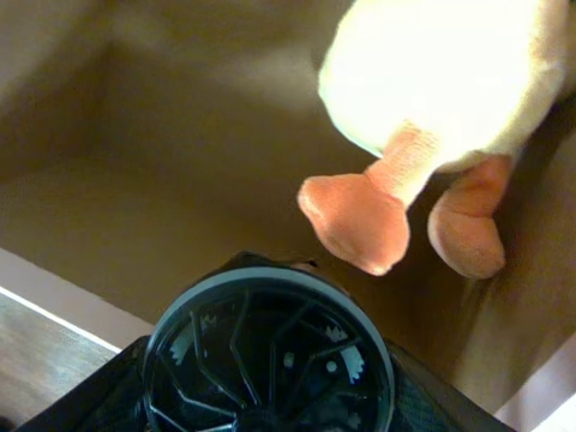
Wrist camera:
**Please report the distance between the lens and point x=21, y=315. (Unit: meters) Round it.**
0.27 meters

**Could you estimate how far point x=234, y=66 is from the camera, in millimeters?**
171 millimeters

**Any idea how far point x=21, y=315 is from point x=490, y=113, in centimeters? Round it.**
31 centimeters

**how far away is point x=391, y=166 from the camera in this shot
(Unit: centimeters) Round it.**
11 centimeters

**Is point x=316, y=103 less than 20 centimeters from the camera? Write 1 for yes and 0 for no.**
1

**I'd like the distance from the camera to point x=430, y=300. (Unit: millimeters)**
177 millimeters

